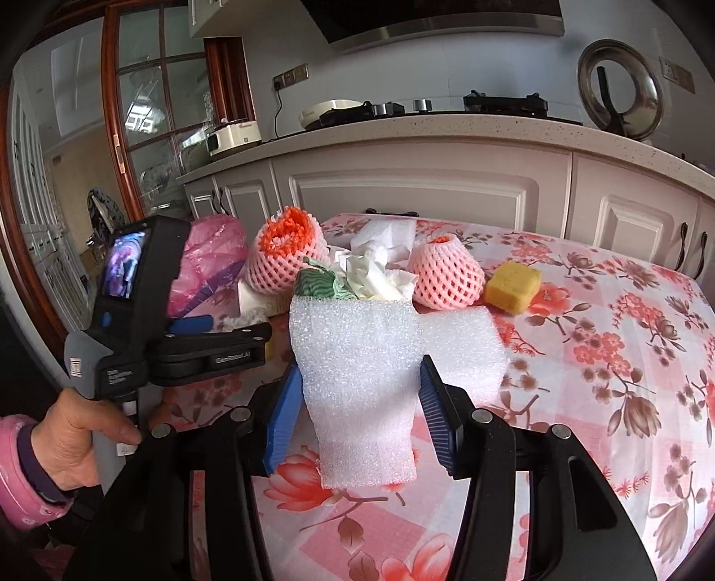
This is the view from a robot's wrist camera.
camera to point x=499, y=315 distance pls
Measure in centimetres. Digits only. 26.0
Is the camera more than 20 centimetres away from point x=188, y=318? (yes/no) yes
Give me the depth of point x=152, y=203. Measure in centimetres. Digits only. 114.9
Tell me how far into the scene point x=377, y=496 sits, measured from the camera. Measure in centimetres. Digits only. 14.0
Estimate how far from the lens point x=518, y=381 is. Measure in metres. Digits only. 0.190
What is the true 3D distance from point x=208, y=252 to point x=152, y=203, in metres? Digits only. 1.234
